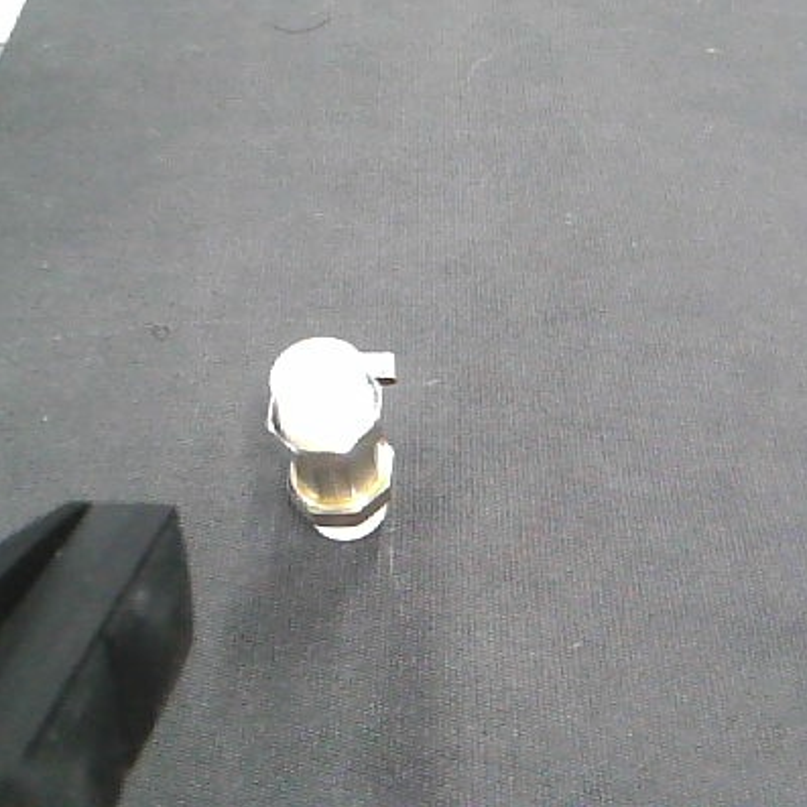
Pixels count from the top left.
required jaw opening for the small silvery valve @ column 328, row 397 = 4.1 cm
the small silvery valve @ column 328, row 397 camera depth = 35.6 cm
